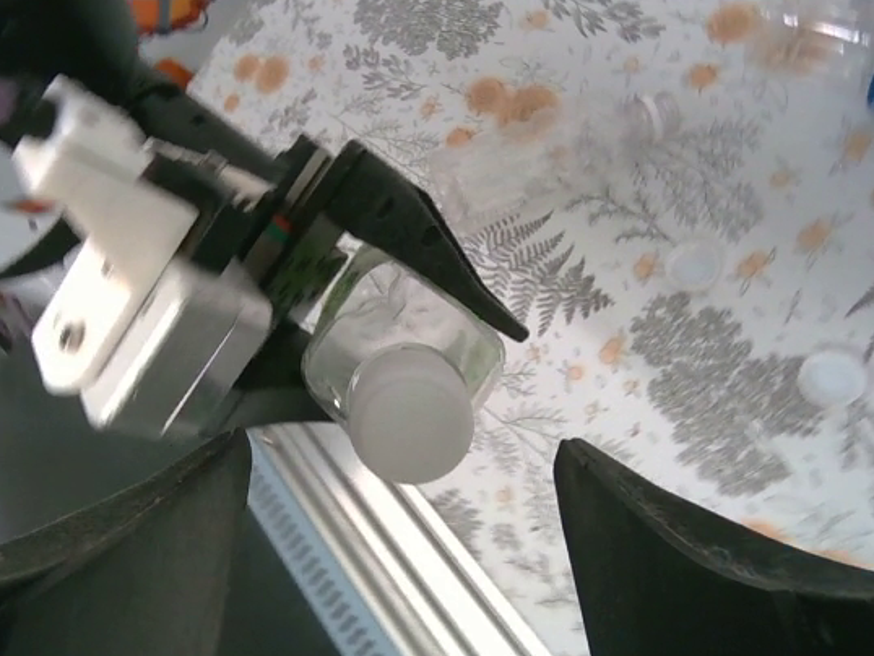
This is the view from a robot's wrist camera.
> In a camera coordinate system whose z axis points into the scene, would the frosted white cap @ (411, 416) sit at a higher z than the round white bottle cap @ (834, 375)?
no
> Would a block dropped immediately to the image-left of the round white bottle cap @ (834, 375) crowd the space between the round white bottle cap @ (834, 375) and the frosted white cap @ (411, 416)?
yes
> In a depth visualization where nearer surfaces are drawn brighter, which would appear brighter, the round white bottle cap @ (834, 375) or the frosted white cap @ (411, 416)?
the frosted white cap
